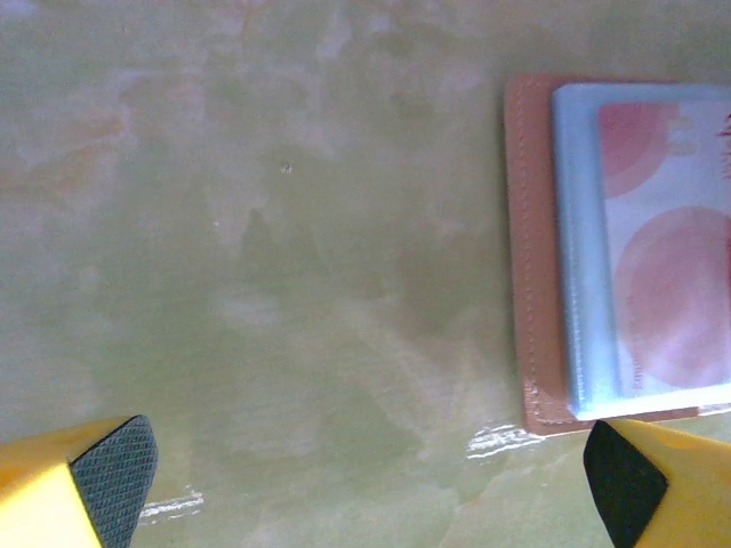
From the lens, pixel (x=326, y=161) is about 12.4 centimetres away.
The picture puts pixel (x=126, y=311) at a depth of 11.5 centimetres.
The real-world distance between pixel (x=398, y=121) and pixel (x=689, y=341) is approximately 10.7 centimetres.
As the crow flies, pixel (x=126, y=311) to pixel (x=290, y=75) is 7.6 centimetres.
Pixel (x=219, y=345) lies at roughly 11.9 centimetres from the camera.
